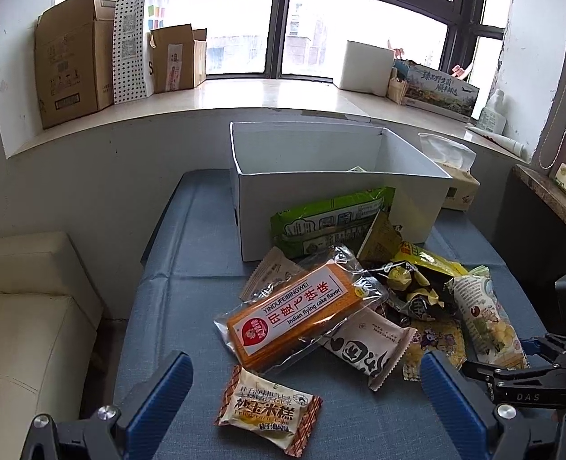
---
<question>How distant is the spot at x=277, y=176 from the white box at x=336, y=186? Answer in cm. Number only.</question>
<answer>6.8</answer>
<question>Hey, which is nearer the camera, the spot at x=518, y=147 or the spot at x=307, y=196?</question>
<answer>spot at x=307, y=196</answer>
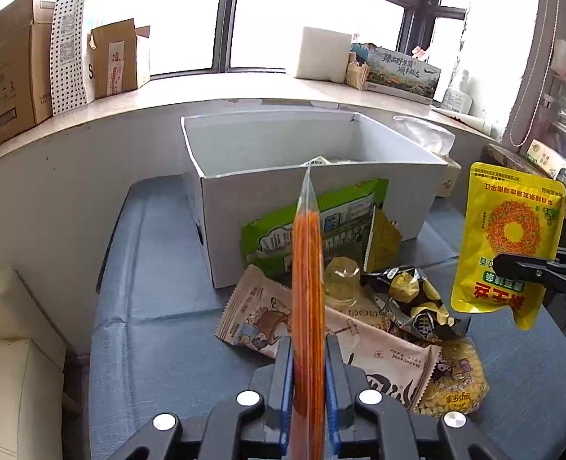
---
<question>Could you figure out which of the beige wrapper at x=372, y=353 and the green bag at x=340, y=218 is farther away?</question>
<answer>green bag</answer>
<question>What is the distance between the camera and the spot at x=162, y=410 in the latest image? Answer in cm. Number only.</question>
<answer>16.3</answer>
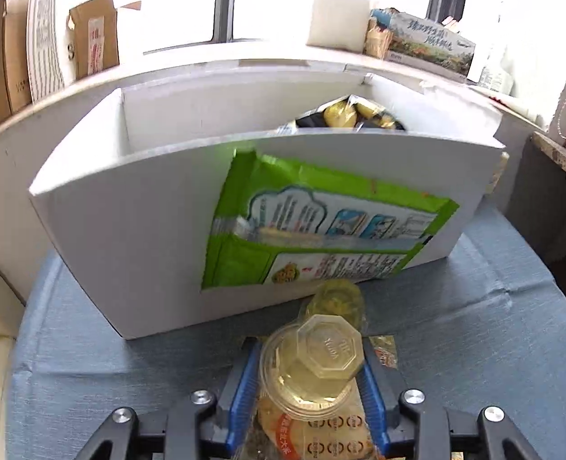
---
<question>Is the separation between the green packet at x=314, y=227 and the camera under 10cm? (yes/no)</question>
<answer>no</answer>
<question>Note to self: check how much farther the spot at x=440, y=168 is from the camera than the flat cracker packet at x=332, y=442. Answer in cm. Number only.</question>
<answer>4.1</answer>
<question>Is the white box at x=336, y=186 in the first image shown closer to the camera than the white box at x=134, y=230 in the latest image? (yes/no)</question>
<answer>no</answer>
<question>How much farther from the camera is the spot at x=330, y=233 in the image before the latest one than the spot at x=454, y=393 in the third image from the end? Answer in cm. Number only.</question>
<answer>19.3</answer>
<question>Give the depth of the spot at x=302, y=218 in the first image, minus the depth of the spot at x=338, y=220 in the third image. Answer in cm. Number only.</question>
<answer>17.2</answer>
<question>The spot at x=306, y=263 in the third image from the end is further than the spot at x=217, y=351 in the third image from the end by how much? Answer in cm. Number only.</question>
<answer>4.2</answer>
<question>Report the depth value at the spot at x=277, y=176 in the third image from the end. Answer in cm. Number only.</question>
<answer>28.2</answer>
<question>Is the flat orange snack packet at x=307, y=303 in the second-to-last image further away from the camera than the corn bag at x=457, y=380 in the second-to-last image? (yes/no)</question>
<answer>no</answer>
